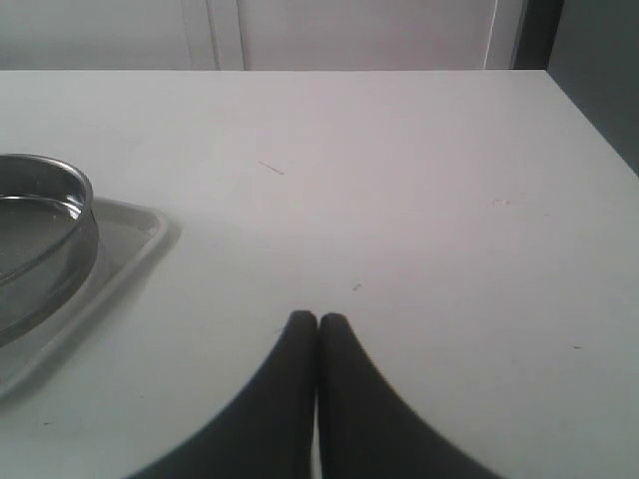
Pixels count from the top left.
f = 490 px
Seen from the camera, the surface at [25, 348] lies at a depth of 30.5cm.
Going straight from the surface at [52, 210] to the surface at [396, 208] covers 29.2cm.
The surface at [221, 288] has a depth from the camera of 35.3cm.
